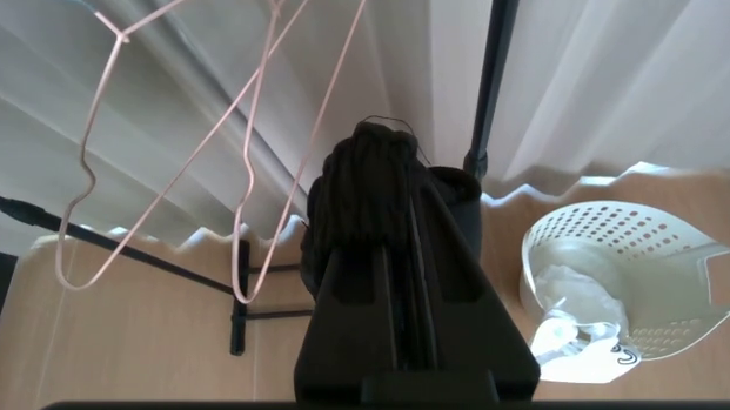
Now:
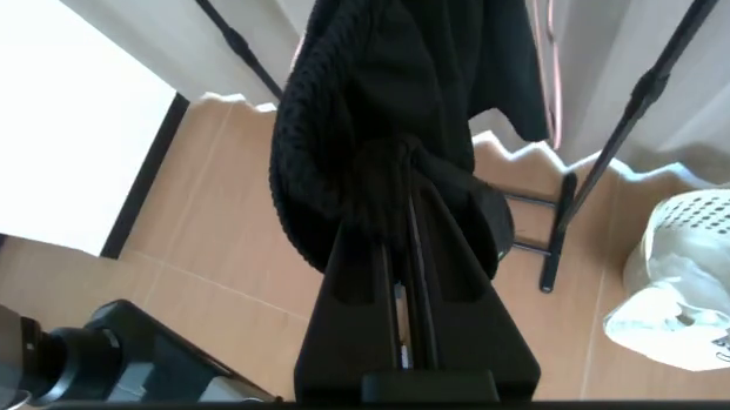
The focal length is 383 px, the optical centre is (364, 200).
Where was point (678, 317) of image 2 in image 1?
[578, 337]
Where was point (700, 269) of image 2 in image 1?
[576, 273]
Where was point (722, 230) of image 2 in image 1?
[577, 234]
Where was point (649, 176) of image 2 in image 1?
[508, 200]
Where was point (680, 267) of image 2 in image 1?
[560, 278]
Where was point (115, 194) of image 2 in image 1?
out of view
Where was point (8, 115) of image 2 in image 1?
out of view
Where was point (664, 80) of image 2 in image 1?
[484, 156]
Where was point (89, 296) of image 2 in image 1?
out of view
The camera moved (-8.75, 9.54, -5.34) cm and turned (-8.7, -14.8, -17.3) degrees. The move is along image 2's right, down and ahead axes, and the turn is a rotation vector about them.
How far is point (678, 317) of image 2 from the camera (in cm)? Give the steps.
In image 1: (578, 337)
Lens distortion: small
With the camera's turn undone = (578, 337) rotated by (8.7, 14.8, 17.3) degrees = (660, 373)
Disparity in y = 373 − 317 = 56 px
Pixels from centre = 373 − 200 = 173 px
Depth = (focal length × move down − pixels from centre × move ahead) ÷ disparity = (383 × 9.54 − 173 × (-5.34)) ÷ 56 = (3653.82 − (-923.82)) ÷ 56 = 4577.64 ÷ 56 = 81.7 cm
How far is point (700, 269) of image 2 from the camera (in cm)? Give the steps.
In image 1: (576, 273)
Lens distortion: small
With the camera's turn undone = (576, 273) rotated by (8.7, 14.8, 17.3) degrees = (688, 308)
Disparity in y = 308 − 269 = 39 px
Pixels from centre = 308 − 200 = 108 px
Depth = (focal length × move down − pixels from centre × move ahead) ÷ disparity = (383 × 9.54 − 108 × (-5.34)) ÷ 39 = (3653.82 − (-576.72)) ÷ 39 = 4230.54 ÷ 39 = 108.5 cm
